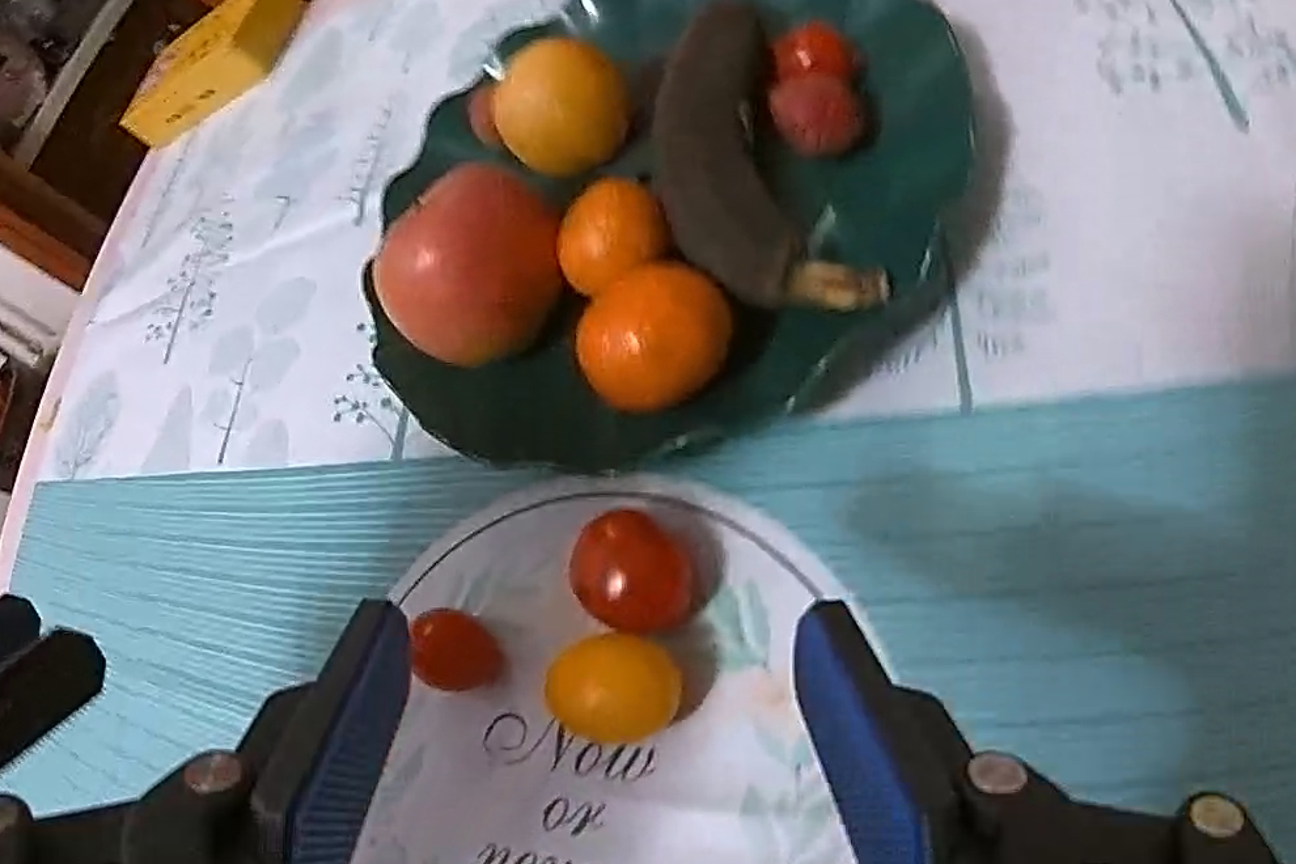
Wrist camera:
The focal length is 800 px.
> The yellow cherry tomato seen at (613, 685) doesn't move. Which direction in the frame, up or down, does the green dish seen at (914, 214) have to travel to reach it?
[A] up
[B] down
[B]
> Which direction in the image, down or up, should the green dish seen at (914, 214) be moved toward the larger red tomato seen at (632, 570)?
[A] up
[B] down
[B]
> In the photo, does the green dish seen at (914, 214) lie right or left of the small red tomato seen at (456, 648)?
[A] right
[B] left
[A]
